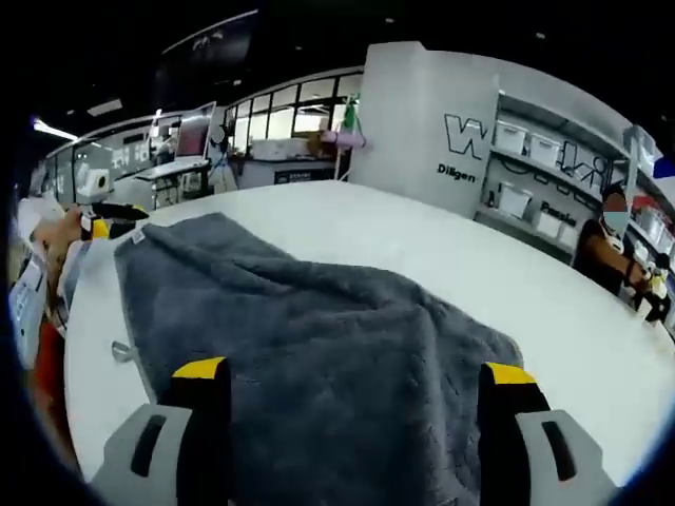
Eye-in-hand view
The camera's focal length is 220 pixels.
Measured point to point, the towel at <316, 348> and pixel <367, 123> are 2.930 metres apart.
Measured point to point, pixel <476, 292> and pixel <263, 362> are 0.339 metres apart.
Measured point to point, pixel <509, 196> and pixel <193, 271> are 2.209 metres apart.
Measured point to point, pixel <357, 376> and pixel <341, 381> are 0.014 metres apart.
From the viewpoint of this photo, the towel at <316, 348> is 0.194 metres away.
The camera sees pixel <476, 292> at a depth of 0.339 metres.
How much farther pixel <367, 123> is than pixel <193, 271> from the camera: 2.170 metres.
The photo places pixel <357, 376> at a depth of 0.174 metres.
